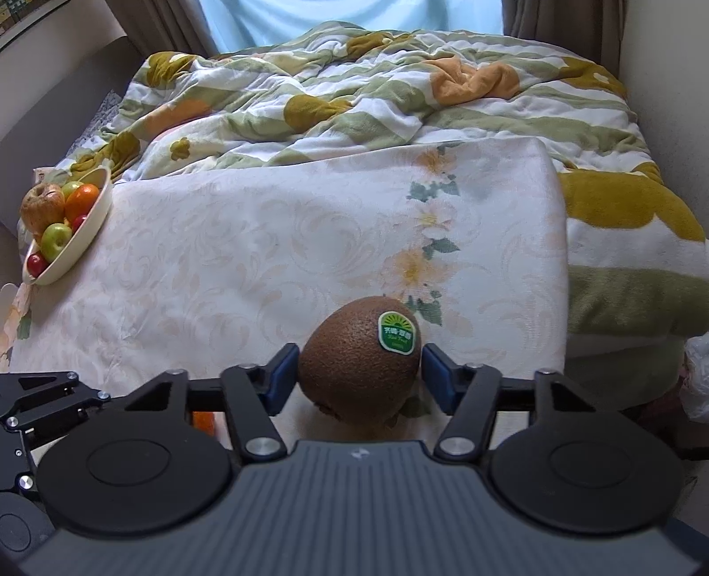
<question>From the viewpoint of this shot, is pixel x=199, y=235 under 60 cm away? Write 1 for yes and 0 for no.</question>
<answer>1</answer>
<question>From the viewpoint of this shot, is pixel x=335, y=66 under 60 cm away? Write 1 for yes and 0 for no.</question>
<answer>0</answer>
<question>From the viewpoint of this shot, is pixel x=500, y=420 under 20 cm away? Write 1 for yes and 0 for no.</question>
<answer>1</answer>
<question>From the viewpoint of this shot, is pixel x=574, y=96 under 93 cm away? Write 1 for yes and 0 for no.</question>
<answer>1</answer>
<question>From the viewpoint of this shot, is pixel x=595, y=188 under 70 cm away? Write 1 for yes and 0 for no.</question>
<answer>1</answer>
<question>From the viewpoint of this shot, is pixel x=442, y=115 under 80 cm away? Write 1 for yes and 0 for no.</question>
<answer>1</answer>
